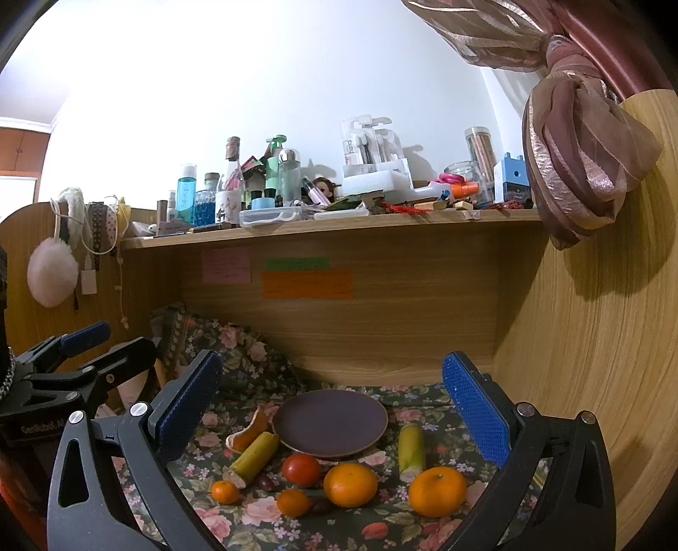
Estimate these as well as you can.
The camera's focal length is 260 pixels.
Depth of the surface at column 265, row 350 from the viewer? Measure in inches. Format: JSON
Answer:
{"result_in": 20.6}
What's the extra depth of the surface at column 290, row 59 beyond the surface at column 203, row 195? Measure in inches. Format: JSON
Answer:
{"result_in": 3.9}
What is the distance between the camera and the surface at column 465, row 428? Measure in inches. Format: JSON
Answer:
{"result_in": 13.7}
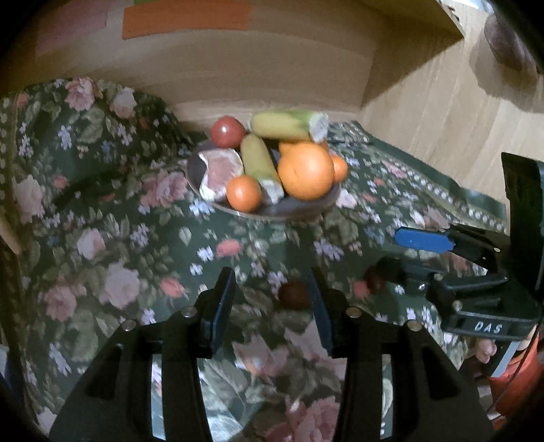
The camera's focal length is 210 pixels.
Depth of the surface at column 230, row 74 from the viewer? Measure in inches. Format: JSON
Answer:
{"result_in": 11.5}
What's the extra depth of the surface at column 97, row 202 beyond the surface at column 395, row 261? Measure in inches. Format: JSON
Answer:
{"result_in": 2.1}
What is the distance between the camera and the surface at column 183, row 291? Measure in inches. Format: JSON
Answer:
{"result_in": 5.6}
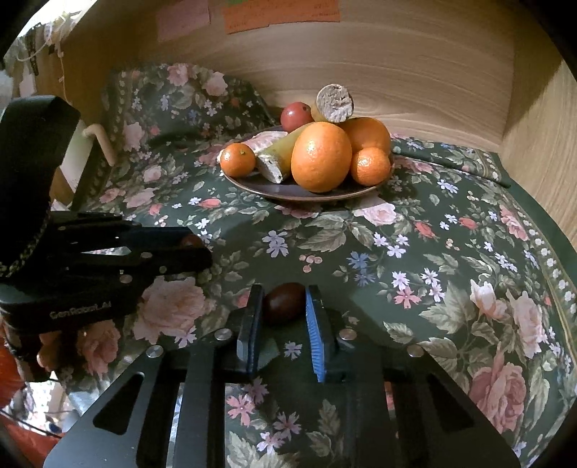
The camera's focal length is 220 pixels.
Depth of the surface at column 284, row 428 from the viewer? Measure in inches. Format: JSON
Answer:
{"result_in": 2.9}
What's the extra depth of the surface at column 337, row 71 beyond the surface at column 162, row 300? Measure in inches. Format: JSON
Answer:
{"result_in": 6.0}
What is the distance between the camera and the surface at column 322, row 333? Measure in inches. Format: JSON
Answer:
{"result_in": 3.1}
